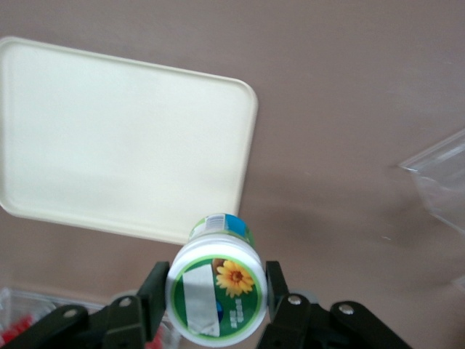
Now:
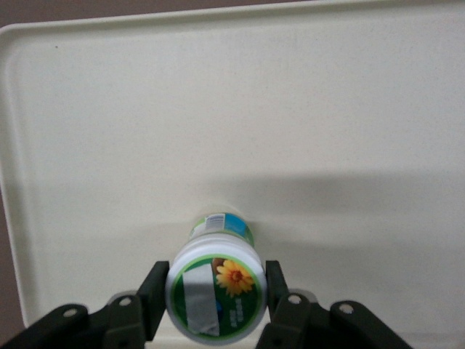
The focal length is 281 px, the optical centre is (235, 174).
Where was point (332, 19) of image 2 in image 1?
[176, 74]
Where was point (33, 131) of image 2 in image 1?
[15, 93]
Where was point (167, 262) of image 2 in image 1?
on the gripper
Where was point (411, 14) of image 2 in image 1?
[212, 81]
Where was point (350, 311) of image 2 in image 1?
on the gripper
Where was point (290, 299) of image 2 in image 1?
on the gripper
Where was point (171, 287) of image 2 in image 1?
moved
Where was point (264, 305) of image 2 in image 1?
moved
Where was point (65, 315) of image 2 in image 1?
on the gripper
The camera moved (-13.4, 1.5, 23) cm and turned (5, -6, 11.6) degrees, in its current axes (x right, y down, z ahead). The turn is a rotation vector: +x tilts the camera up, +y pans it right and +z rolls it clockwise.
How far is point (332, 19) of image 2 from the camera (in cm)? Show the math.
Same point in image 1: (176, 74)
Lens distortion: small
Without the rotation = (176, 74) rotated by (-5, 6, -11.6) degrees = (192, 113)
Parallax in x = 192 − 332 = -140 px
Pixels from centre = 192 − 235 = -43 px
Depth = (focal length × move right − pixels from centre × move ahead) ÷ parallax = (281 × (-13.4) − (-43) × 23) ÷ (-140) = (-3765.4 − (-989)) ÷ (-140) = -2776.4 ÷ (-140) = 19.8 cm
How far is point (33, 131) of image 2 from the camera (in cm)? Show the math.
Same point in image 1: (15, 93)
Lens distortion: small
Without the rotation = (15, 93) rotated by (-5, 6, -11.6) degrees = (53, 162)
Parallax in y = 162 − 131 = 31 px
Pixels from centre = 162 − 174 = -12 px
Depth = (focal length × move down − pixels from centre × move ahead) ÷ parallax = (281 × 1.5 − (-12) × 23) ÷ 31 = (421.5 − (-276)) ÷ 31 = 697.5 ÷ 31 = 22.5 cm
